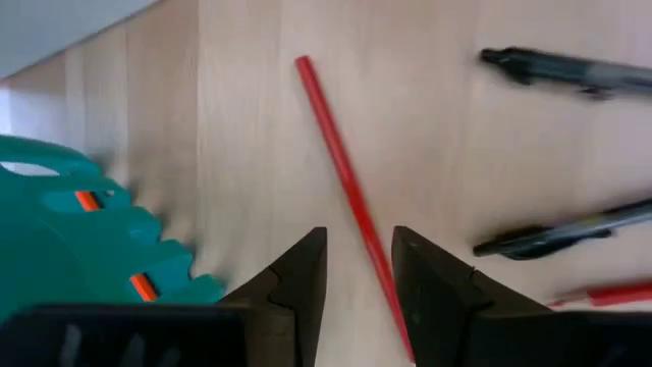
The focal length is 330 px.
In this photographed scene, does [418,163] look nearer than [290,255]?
No

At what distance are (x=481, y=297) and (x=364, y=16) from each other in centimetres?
13.9

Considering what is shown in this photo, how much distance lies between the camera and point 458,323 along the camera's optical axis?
6.3cm

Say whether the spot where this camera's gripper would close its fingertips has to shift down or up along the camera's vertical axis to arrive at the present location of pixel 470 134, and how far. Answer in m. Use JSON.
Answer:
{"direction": "up", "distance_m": 0.043}

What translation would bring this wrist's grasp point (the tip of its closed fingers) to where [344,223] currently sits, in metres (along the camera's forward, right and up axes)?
(0.059, -0.002, 0.000)

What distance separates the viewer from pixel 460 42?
0.147m

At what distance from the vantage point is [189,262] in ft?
0.607

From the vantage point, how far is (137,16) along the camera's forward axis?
0.186 meters

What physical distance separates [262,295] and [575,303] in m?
0.151

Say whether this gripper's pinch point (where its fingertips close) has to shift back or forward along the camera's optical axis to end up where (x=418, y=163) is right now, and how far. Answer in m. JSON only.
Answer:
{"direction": "forward", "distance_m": 0.047}

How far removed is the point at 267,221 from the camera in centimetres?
17.9

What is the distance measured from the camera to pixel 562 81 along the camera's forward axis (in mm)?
134

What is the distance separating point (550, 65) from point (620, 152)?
4.7cm

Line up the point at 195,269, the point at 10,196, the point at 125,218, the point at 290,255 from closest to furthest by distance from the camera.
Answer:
the point at 290,255 → the point at 10,196 → the point at 125,218 → the point at 195,269

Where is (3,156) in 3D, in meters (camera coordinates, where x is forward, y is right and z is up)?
(0.145, -0.145, 0.014)

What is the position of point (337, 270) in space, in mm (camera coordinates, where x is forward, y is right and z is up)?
(172, 5, -43)

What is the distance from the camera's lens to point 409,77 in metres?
0.154

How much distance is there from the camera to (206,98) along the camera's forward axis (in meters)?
0.181

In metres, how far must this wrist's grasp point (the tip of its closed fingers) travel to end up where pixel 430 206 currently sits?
0.062

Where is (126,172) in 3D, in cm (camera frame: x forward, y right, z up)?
(19.8, -12.2, 0.9)

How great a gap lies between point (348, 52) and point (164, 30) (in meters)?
0.107

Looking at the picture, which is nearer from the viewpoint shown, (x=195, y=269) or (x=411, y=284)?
(x=411, y=284)

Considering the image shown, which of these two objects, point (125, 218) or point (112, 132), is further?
point (112, 132)

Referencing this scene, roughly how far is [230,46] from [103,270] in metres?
0.123

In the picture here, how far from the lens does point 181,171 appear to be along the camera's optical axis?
0.189 m

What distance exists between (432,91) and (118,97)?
7.03 inches

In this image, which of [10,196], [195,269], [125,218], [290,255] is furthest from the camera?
[195,269]
